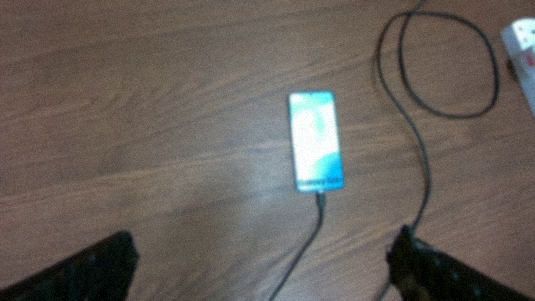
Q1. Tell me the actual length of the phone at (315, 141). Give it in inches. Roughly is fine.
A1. 6

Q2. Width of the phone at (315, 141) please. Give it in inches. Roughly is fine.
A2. 3

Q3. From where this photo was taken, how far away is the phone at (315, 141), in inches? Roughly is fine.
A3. 17

